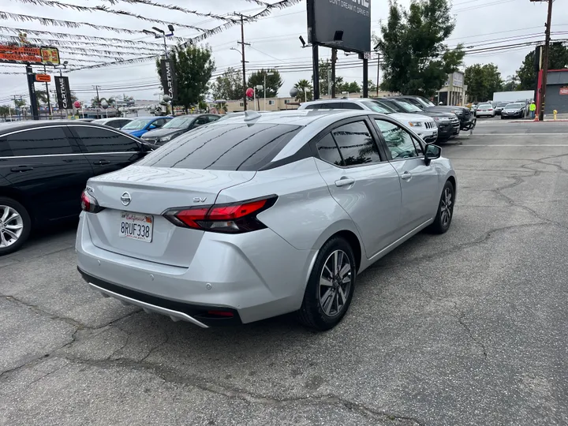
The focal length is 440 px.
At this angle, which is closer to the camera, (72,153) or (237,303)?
(237,303)

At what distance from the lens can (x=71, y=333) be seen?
11.5ft

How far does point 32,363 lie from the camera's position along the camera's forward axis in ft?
10.1

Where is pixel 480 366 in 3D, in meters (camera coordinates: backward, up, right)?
(-2.81, -0.98, 1.26)

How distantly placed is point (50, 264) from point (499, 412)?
4845 millimetres

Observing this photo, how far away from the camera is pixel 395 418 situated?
2.38 m

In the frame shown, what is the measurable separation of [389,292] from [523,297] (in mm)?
1120

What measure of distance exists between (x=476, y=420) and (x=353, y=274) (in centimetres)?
143

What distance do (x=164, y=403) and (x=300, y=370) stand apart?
86 centimetres

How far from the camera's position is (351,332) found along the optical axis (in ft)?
10.8

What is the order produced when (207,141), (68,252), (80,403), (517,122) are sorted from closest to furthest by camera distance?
(80,403), (207,141), (68,252), (517,122)

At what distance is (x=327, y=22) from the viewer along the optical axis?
1616 centimetres

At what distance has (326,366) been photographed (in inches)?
114

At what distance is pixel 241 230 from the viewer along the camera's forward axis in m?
2.62

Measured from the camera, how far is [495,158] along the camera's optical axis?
1266 cm

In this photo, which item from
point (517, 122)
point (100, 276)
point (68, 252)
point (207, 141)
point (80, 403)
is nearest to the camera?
point (80, 403)

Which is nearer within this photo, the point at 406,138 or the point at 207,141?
the point at 207,141

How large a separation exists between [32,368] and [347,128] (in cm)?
304

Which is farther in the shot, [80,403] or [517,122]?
[517,122]

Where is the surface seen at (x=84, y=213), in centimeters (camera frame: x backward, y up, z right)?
(-342, 0, -155)

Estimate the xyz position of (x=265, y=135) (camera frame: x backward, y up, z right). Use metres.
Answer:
(-3.51, 0.62, -0.15)

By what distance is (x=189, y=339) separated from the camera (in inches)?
131

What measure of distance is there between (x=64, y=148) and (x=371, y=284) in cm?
471
